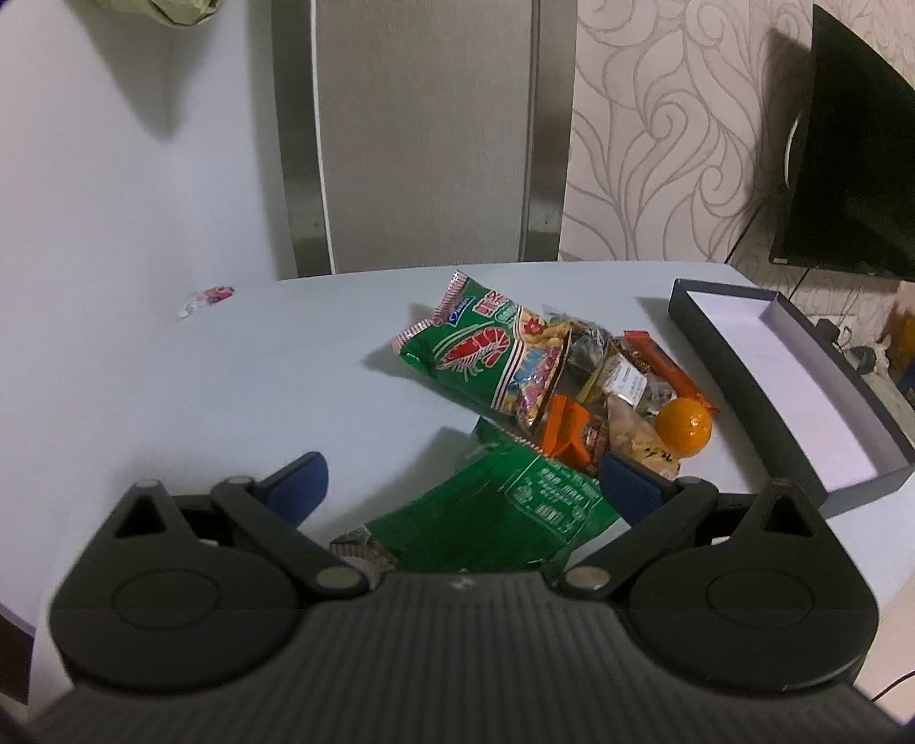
check: width of the green snack bag at x=481, y=344 < 8.6 inches? Write 1 for yes and 0 for no.
Answer:
1
How far back from the lens is the green snack bag at x=481, y=344? Use inches. No need to be exact. Don't use digits.
Answer:
Twelve inches
